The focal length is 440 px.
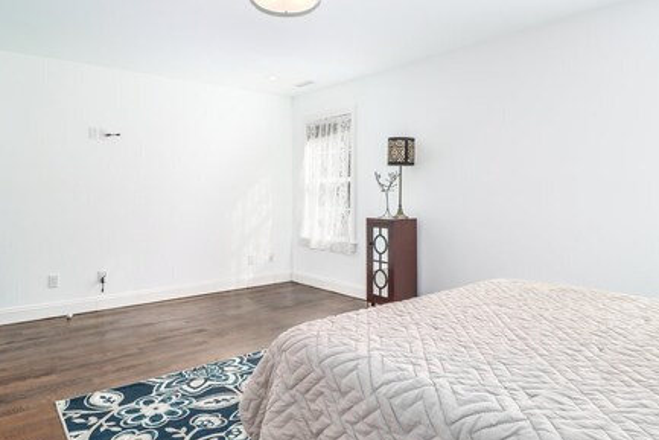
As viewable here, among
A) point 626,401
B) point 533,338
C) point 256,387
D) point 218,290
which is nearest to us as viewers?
point 626,401

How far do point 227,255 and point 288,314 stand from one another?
4.85 feet

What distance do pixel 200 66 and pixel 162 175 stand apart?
1.31 metres

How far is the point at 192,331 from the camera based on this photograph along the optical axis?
3922 millimetres

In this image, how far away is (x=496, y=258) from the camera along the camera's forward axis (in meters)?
3.71

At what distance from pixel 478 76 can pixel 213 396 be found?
323 cm

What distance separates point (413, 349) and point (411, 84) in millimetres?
3439

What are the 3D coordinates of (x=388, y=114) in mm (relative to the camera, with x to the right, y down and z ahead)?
(646, -1135, 4613)

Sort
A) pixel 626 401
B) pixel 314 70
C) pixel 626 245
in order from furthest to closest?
1. pixel 314 70
2. pixel 626 245
3. pixel 626 401

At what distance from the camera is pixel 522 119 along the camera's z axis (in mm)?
3452

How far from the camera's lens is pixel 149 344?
11.8ft

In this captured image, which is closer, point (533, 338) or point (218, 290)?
point (533, 338)

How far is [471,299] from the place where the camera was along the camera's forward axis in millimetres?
2189

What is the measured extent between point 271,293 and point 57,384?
105 inches

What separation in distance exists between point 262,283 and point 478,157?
325 cm

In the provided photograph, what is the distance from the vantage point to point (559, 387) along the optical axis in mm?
1192

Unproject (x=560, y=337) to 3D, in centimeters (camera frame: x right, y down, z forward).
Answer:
(86, 43, 161)

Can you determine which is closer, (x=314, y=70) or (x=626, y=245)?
(x=626, y=245)

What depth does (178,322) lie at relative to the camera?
165 inches

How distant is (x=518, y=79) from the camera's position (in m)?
3.46

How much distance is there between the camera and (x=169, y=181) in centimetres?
505

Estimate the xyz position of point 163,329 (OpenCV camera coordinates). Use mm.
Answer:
(-1428, 937, 3976)

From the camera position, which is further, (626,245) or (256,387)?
(626,245)
